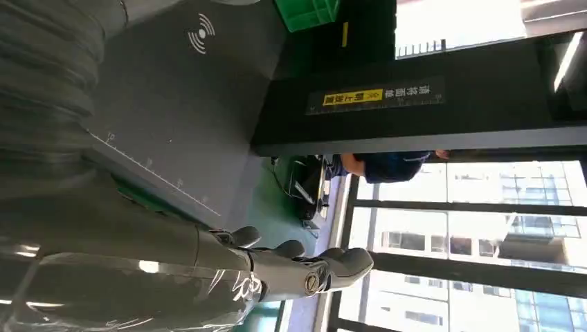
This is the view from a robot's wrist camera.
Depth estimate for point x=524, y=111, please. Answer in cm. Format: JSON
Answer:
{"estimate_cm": 31.7}
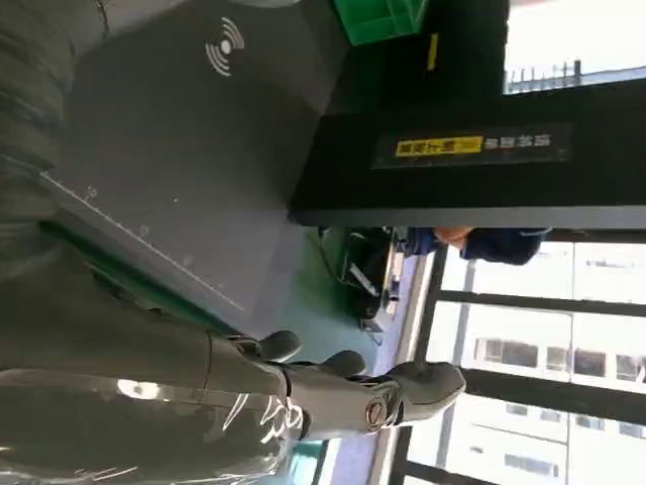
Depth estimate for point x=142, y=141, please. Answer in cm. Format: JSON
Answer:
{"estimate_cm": 32.3}
